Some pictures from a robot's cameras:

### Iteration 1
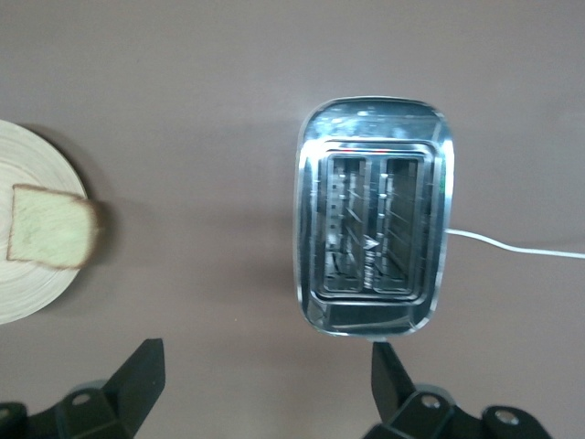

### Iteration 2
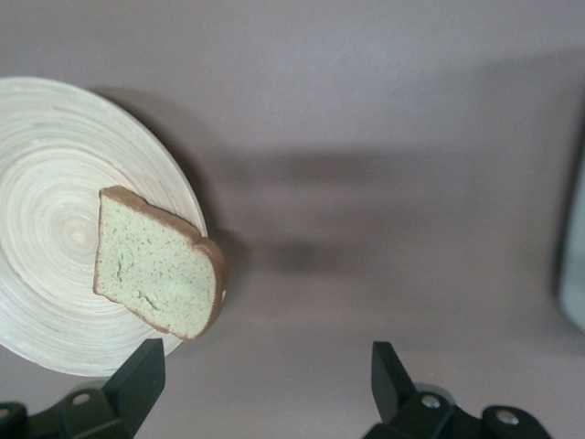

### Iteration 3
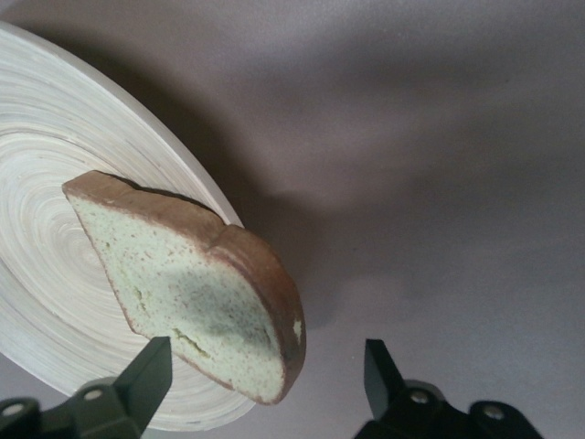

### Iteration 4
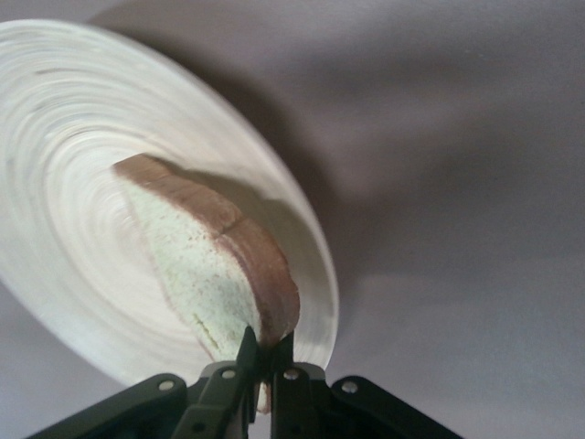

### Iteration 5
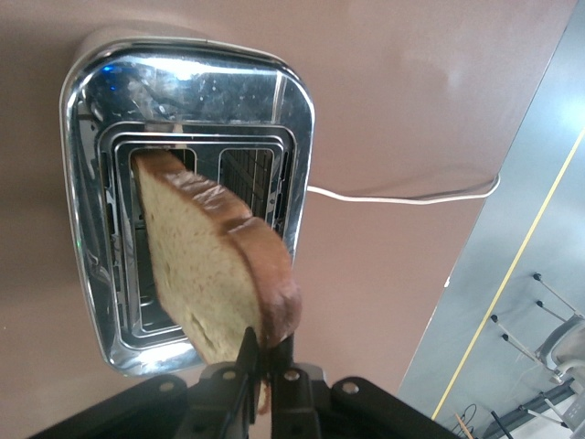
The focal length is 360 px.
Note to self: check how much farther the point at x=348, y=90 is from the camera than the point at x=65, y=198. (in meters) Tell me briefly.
Something like 0.090 m.
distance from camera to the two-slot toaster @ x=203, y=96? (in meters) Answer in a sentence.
The two-slot toaster @ x=203, y=96 sits about 0.200 m away.
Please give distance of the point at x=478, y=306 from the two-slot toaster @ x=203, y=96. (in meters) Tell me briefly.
~3.149 m
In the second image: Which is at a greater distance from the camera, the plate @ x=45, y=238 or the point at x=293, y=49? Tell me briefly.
The plate @ x=45, y=238.
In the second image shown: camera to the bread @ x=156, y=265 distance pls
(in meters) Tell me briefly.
About 0.328 m from the camera.
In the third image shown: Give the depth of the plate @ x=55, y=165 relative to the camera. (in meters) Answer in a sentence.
Its depth is about 0.213 m.
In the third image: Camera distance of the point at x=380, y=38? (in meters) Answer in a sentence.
It's 0.142 m away.
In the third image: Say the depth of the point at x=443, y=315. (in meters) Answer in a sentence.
Its depth is about 0.198 m.
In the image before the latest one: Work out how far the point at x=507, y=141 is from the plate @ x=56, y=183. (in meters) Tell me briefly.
Best guess: 0.291 m.
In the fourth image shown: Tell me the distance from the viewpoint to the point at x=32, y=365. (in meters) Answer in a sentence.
It's 0.471 m away.
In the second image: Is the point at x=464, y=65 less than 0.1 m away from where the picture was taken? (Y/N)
N.
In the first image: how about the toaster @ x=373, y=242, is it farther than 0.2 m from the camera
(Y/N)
Y.
